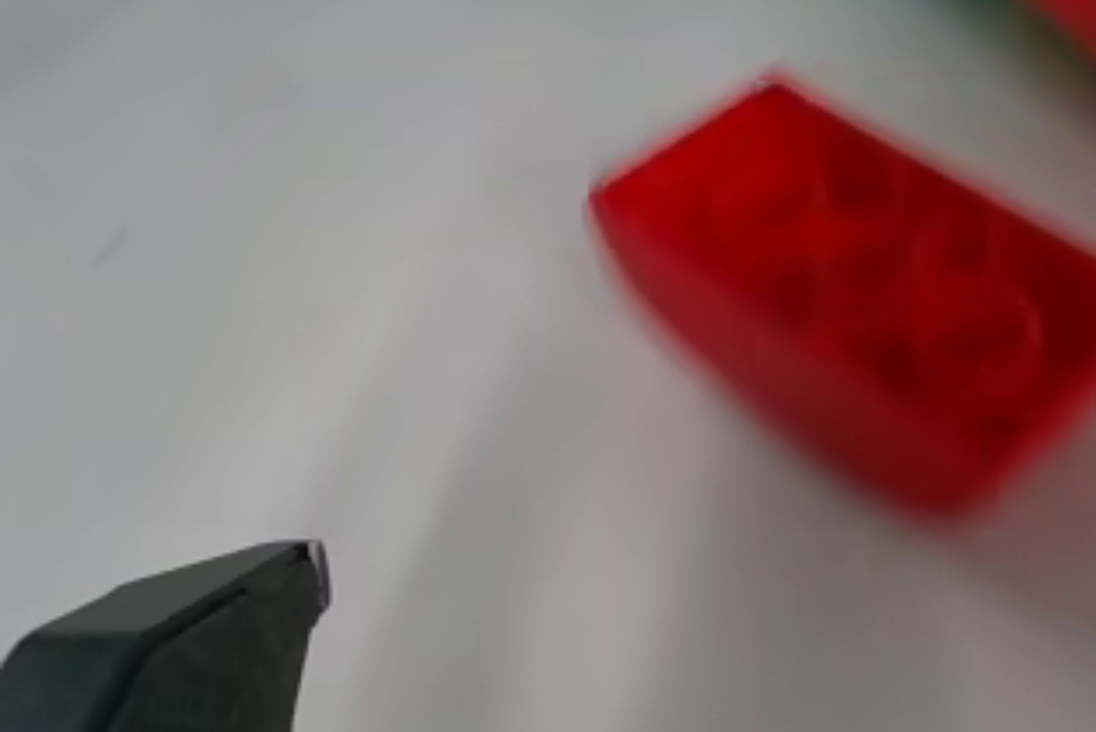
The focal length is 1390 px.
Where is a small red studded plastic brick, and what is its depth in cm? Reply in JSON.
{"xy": [877, 320], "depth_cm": 14.9}
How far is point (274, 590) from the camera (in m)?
0.090
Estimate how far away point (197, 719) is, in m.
0.078
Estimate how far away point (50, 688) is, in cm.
7.0
